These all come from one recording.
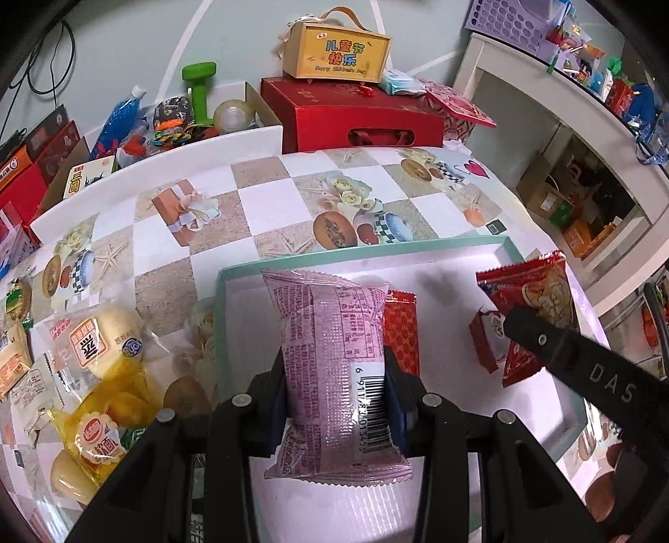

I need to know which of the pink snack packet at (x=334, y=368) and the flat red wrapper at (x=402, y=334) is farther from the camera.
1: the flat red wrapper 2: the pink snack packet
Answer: 1
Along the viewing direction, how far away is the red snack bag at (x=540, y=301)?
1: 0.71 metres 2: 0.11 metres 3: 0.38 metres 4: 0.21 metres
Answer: 2
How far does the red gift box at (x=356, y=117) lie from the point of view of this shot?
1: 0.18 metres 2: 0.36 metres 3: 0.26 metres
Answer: 2
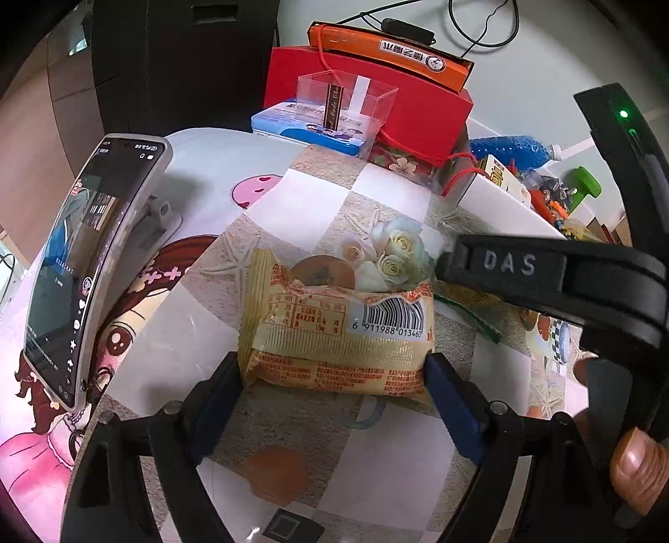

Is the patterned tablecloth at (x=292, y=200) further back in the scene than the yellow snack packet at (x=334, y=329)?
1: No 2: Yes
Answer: 2
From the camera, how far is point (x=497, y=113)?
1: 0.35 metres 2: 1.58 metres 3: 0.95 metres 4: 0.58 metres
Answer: 1
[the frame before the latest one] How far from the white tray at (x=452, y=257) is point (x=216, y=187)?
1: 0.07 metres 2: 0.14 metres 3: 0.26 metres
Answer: 3
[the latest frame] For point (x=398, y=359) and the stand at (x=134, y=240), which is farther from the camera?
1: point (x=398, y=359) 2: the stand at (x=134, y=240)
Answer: 2
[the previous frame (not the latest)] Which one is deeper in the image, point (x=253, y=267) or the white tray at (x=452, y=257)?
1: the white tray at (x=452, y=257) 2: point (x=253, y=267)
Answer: 1
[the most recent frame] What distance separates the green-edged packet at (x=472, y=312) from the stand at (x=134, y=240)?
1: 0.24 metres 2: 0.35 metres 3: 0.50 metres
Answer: 1
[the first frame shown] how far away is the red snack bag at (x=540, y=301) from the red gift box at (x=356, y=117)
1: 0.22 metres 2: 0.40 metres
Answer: 2
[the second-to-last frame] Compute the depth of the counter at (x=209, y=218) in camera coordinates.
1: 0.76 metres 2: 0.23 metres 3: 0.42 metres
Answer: 2
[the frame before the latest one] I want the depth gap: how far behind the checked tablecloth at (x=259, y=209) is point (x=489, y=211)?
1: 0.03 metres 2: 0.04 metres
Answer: 2
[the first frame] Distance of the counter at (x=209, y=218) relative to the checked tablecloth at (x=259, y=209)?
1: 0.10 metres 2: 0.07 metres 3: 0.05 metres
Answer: 3
